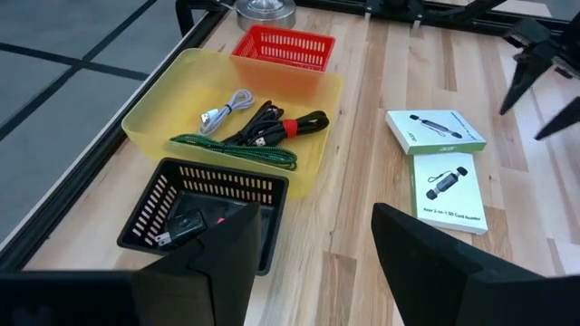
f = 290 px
Would you say my fingertips are to the left of the yellow bin at <198, 84>?
Answer:
No
left or right: which way must the black basket at <188, 185> shift to be centred horizontally in the frame?
Answer:
Right
Which direction on screen, down or up, brings the yellow bin at <198, 84> to the black basket at <188, 185>?
Answer:
Down
Can you tell me whether moving the gripper 24 cm forward would leave its fingertips short of the yellow bin at <198, 84>?
Answer:
Yes
